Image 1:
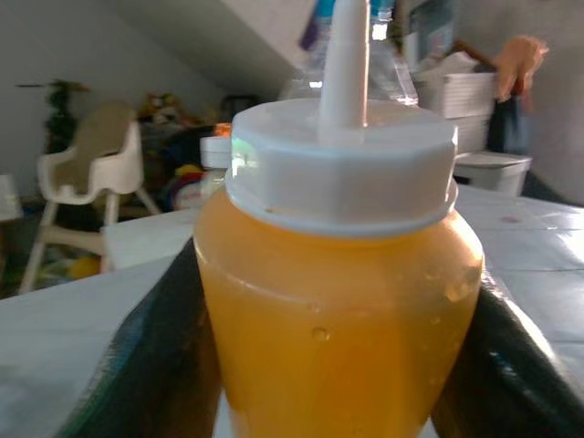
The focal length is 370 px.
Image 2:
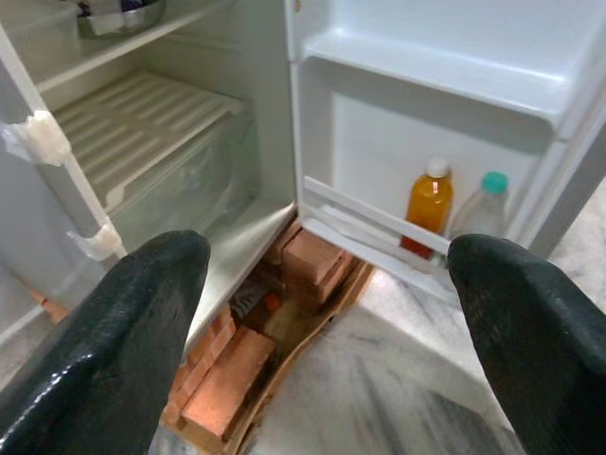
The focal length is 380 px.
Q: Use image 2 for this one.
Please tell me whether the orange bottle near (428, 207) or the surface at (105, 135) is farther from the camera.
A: The surface at (105, 135) is the farther one.
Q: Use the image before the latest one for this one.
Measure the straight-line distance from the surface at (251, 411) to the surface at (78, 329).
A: My estimate is 10.3in.
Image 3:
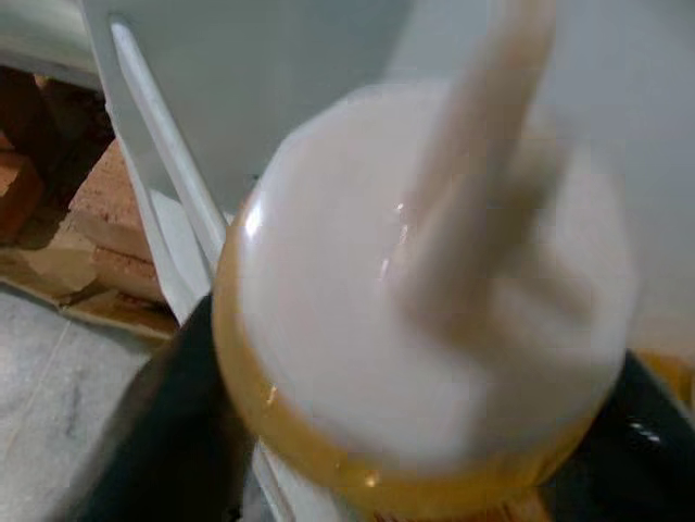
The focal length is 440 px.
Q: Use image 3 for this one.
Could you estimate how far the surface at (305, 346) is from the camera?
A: It's about 2.2in away.
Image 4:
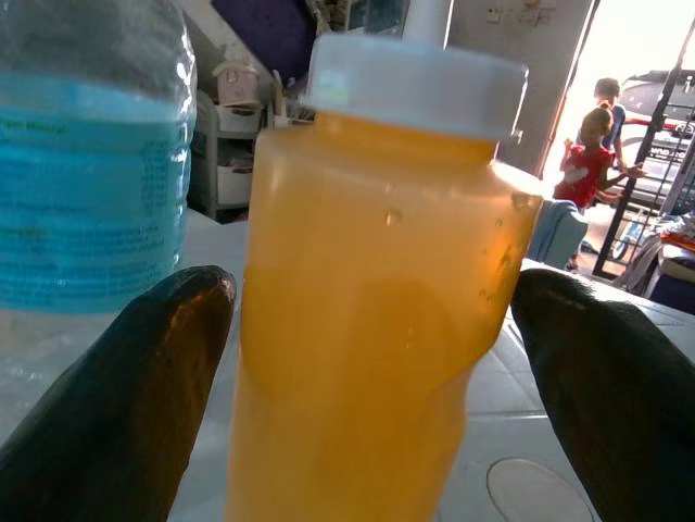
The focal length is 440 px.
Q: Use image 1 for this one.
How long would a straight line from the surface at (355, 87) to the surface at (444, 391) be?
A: I get 2.2in.
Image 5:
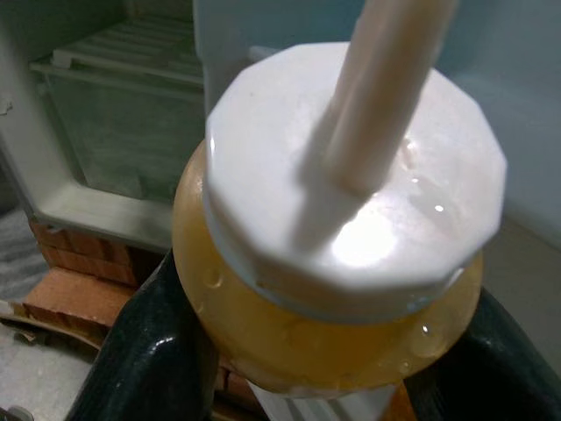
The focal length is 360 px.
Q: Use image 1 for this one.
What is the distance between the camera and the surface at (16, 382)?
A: It's roughly 9.0in from the lens.
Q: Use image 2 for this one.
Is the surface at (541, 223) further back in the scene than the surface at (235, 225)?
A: no
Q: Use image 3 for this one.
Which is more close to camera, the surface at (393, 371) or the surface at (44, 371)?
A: The surface at (393, 371) sits closer.
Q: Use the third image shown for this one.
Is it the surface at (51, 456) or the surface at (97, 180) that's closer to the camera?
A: Pretty sure it's the surface at (97, 180).
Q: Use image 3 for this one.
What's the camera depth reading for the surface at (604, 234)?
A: It's roughly 2.5in from the lens.
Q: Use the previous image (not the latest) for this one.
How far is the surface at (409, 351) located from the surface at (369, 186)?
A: roughly 1.1in
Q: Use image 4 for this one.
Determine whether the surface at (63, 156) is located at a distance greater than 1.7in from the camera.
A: yes
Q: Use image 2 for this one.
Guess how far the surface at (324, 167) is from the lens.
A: Around 28.1in.
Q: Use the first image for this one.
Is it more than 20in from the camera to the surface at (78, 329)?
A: no
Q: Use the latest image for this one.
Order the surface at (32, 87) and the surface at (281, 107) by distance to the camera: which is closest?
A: That would be the surface at (281, 107).
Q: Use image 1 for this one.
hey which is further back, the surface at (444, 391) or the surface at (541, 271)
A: The surface at (541, 271).
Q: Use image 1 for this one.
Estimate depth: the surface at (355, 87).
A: It's about 2.4in away.
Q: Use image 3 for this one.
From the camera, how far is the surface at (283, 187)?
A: Somewhere near 2.4in.
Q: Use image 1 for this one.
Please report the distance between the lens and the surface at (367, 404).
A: I'd say 2.3in.
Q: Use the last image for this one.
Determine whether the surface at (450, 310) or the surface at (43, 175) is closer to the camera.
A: The surface at (450, 310), it seems.
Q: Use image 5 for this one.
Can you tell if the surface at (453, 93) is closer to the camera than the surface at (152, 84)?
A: yes
